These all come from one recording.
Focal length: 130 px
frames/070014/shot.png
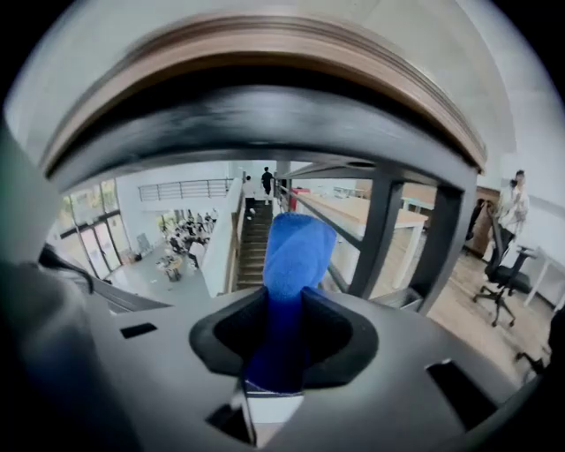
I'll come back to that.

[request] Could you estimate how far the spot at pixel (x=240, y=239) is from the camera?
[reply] 464 cm
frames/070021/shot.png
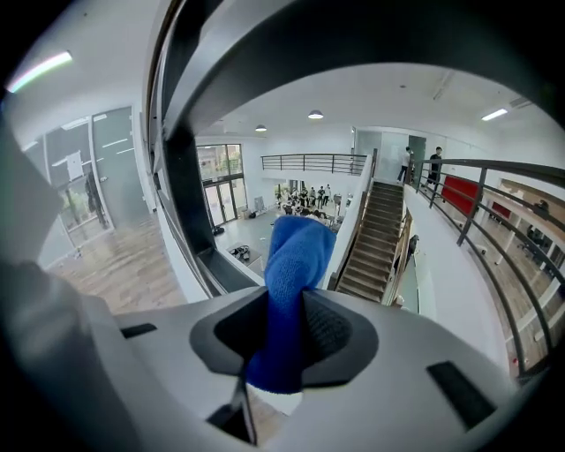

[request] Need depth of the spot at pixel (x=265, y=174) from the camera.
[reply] 820 cm
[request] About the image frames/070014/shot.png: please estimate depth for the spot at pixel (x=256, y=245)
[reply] 455 cm
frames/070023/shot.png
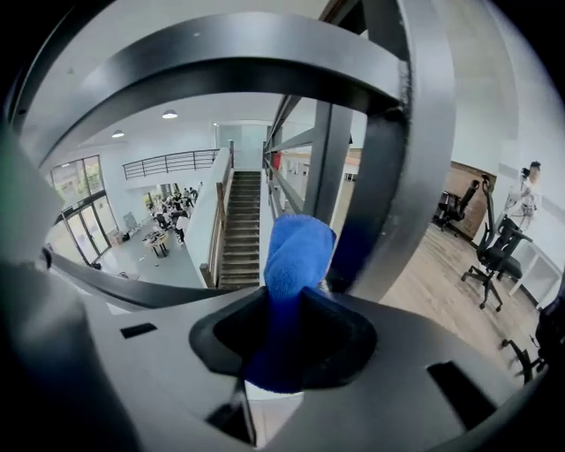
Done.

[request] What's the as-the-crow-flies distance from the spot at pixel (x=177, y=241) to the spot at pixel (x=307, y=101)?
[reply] 815 cm
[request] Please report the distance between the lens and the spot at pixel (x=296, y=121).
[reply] 476 cm
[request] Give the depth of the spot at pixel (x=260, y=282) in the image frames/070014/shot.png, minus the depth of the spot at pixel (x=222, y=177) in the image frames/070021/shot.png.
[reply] -286 cm
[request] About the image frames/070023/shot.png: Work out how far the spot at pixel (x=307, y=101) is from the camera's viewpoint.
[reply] 430 cm
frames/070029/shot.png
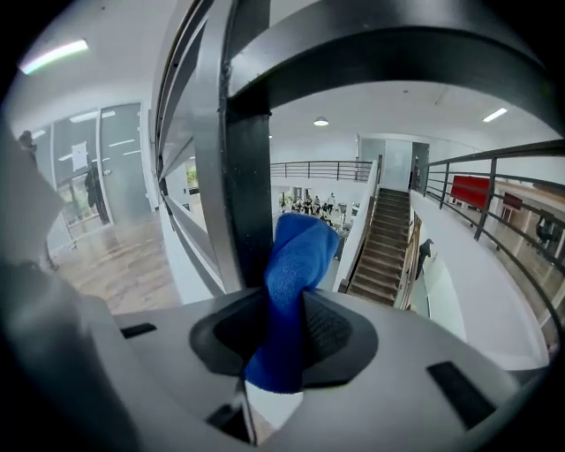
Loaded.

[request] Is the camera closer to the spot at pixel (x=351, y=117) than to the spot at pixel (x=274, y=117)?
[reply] Yes
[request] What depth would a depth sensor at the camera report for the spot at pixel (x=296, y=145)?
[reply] 658 cm
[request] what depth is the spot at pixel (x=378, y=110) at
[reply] 353 cm
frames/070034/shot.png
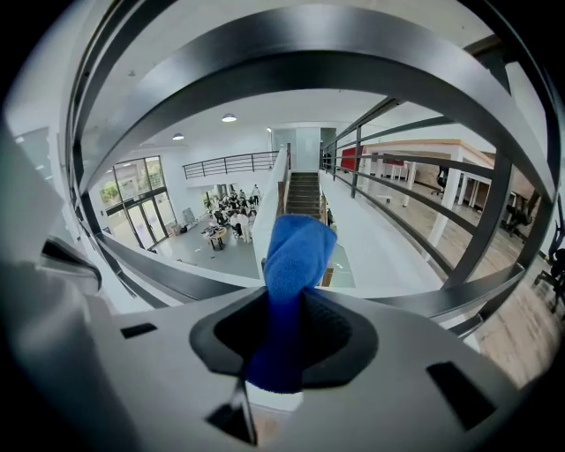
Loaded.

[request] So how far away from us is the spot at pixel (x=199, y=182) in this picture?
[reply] 672 cm
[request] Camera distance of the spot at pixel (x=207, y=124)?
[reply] 504 cm
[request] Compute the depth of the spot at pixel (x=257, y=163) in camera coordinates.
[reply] 601 cm
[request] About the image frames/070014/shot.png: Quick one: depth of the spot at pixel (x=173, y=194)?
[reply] 548 cm
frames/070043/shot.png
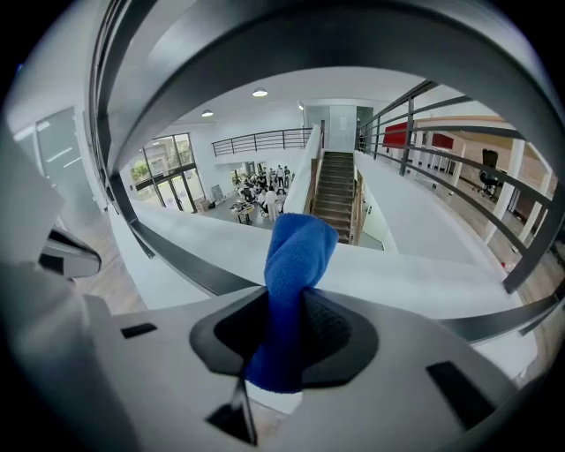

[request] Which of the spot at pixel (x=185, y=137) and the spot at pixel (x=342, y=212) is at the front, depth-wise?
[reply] The spot at pixel (x=342, y=212)
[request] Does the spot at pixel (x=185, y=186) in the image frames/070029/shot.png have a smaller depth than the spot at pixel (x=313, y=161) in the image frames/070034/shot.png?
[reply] Yes
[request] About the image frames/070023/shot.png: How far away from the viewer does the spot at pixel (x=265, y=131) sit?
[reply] 630 cm
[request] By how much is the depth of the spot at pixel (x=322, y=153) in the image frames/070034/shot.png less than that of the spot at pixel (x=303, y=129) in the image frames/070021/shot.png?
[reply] 78 cm
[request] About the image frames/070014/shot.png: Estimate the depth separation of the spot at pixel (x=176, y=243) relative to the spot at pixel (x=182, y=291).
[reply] 166 cm
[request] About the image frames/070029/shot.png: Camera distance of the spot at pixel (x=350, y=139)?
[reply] 497 cm
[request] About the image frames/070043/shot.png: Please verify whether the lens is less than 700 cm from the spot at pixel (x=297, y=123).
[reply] Yes
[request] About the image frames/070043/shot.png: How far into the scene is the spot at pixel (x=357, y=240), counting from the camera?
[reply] 282 cm
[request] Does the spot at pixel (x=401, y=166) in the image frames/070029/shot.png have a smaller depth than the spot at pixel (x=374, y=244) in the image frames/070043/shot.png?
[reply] No
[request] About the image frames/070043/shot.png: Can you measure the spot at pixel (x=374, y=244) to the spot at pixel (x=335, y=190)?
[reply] 238 cm
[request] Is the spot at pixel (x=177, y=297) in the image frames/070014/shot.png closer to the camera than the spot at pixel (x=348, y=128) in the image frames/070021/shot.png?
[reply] Yes
